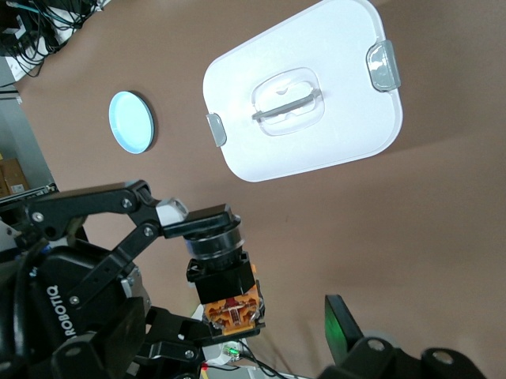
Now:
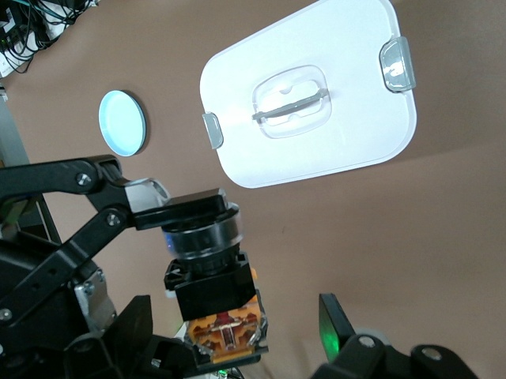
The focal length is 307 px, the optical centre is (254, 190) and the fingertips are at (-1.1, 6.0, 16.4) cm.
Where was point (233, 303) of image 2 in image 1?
[238, 291]
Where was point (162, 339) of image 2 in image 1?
[184, 318]
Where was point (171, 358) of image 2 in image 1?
[193, 333]
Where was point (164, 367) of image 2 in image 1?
[187, 339]
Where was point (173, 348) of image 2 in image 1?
[193, 325]
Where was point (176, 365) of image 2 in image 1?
[197, 338]
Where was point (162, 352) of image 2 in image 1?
[185, 328]
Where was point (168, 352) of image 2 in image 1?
[190, 328]
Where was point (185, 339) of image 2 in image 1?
[203, 318]
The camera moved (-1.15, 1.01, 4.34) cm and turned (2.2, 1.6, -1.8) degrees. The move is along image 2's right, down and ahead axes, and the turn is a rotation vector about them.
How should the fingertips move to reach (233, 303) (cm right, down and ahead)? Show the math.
Match in image 1: (238, 291)
Lens distortion: small
Corrected for the turn = (238, 291) rotated by (-2.2, -1.6, 1.8) degrees = (226, 304)
Disparity in x = 226 − 233 = -7 px, too small to triangulate
Depth ≈ 13.0 cm
Right of the camera = (x − centre x) × depth ÷ focal length = (233 − 254) × 13.0 ÷ 307 = -0.9 cm
Down from the camera = (y − centre y) × depth ÷ focal length = (303 − 190) × 13.0 ÷ 307 = 4.8 cm
Offset = (right, down, depth) − fingertips = (-0.9, 4.8, 13.0) − (-1.1, 6.0, 16.4) = (0.2, -1.2, -3.4) cm
If I closed now, would that point be between the fingertips? maybe
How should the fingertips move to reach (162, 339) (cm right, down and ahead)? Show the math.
Match in image 1: (184, 318)
Lens distortion: small
Corrected for the turn = (184, 318) rotated by (-2.2, -1.6, 1.8) degrees = (169, 331)
Disparity in y = 331 − 339 = -8 px, too small to triangulate
Depth ≈ 16.4 cm
Right of the camera = (x − centre x) × depth ÷ focal length = (162 − 254) × 16.4 ÷ 307 = -4.9 cm
Down from the camera = (y − centre y) × depth ÷ focal length = (339 − 190) × 16.4 ÷ 307 = 8.0 cm
Offset = (right, down, depth) − fingertips = (-4.9, 8.0, 16.4) − (-1.1, 6.0, 16.4) = (-3.8, 2.0, 0.0) cm
If I closed now, would that point be between the fingertips? no
